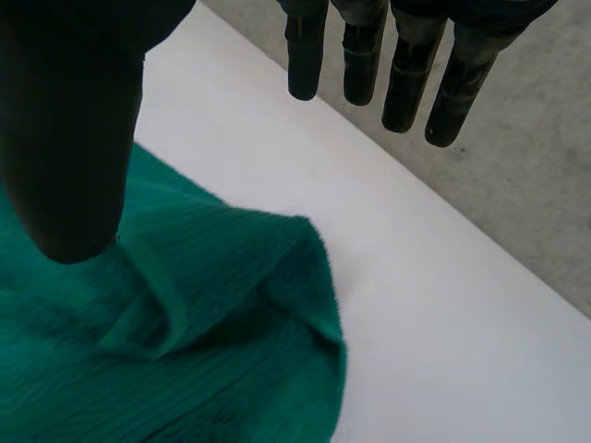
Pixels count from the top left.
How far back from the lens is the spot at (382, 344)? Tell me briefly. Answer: 27.9 centimetres.
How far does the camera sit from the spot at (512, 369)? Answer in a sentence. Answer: It's 33.1 centimetres away.
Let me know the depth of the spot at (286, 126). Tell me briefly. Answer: Approximately 48.3 centimetres.
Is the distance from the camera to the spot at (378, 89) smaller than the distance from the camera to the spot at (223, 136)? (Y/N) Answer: N
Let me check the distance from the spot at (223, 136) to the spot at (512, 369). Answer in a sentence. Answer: They're about 35.7 centimetres apart.
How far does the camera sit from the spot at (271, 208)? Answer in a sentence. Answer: The camera is 33.0 centimetres from the spot at (271, 208).
